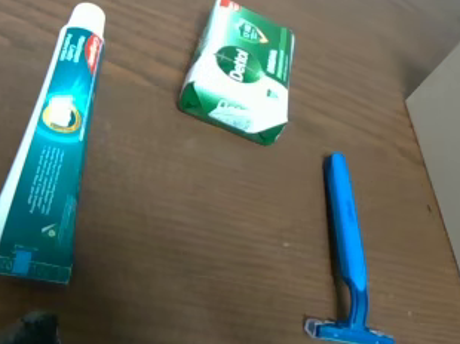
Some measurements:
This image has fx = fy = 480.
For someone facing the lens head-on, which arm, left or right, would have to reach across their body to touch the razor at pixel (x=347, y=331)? right
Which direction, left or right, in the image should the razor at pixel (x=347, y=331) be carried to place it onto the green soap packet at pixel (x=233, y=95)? left
